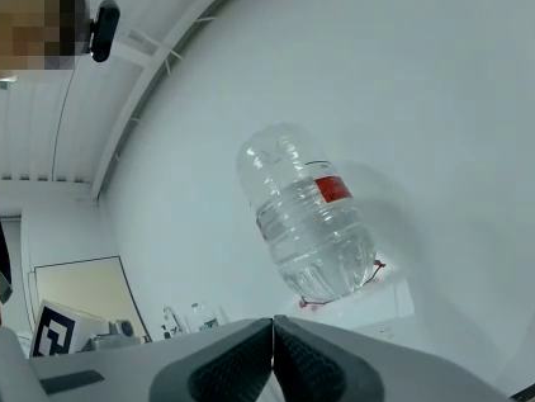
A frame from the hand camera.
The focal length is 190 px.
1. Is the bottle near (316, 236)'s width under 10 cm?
No.
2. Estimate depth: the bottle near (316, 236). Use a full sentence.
The bottle near (316, 236) appears at a camera distance of 36.8 cm.
